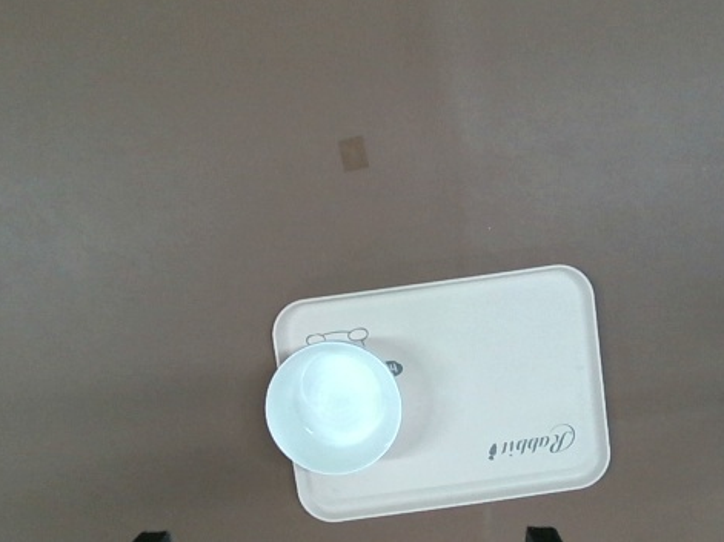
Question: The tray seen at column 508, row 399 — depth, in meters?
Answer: Around 0.562 m.

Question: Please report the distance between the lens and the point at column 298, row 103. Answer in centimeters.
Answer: Around 56.9 cm.

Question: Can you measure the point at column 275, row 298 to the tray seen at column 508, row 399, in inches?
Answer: Around 9.6 in.

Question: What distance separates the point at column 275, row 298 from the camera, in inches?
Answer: Around 22.6 in.

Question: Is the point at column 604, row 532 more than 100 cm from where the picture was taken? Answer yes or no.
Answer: No.

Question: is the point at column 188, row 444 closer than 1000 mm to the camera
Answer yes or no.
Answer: Yes.

